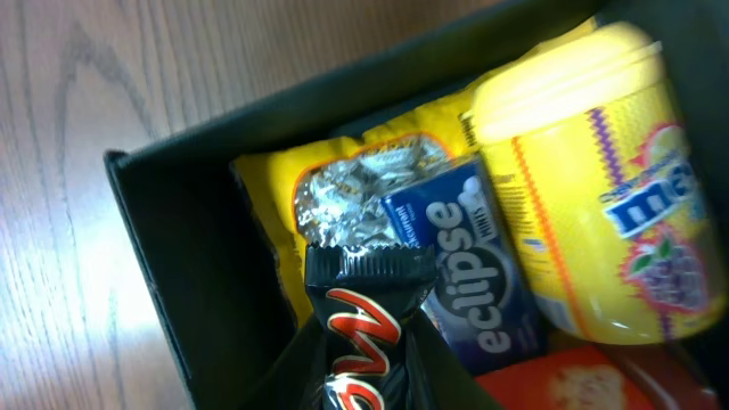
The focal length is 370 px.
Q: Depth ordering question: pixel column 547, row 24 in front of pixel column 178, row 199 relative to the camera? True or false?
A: True.
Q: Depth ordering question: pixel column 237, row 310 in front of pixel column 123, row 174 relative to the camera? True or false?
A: False.
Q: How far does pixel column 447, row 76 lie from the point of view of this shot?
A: Around 143 mm.
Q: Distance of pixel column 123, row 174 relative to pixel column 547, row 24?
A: Around 147 mm.
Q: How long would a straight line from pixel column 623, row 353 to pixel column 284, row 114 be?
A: Around 138 mm.
